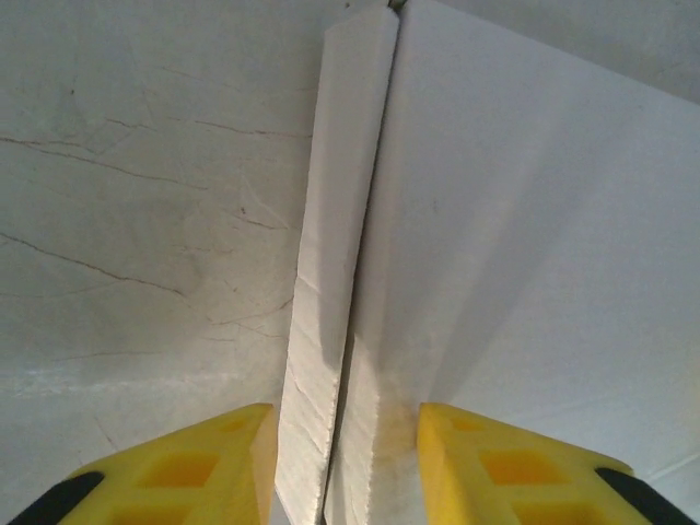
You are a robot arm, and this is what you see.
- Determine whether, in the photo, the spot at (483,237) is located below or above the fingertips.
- Above.
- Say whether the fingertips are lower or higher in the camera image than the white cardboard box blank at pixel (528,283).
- Lower.
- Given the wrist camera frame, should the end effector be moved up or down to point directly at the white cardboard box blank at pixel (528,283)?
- Up.
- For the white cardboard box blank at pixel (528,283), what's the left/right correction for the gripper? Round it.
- Right by 5 centimeters.
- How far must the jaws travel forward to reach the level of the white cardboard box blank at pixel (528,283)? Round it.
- Approx. 4 centimeters.
